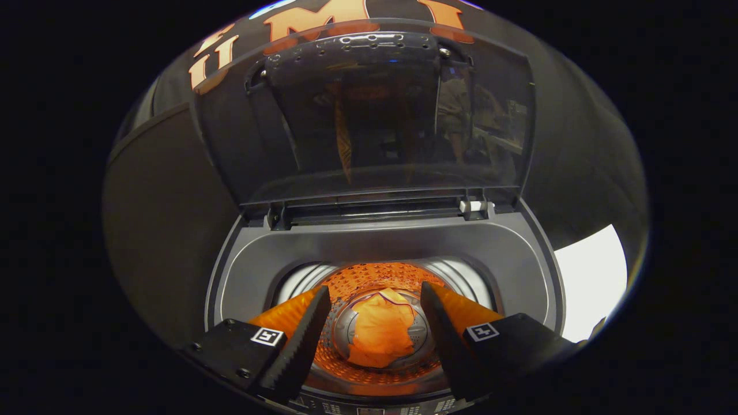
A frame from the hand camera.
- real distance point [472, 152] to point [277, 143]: 0.225 meters
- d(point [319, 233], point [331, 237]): 0.015 meters
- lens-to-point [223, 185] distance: 0.204 meters
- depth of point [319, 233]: 0.215 meters
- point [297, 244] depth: 0.227 meters
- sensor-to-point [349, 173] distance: 0.209 meters
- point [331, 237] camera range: 0.219 meters
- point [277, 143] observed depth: 0.177 meters
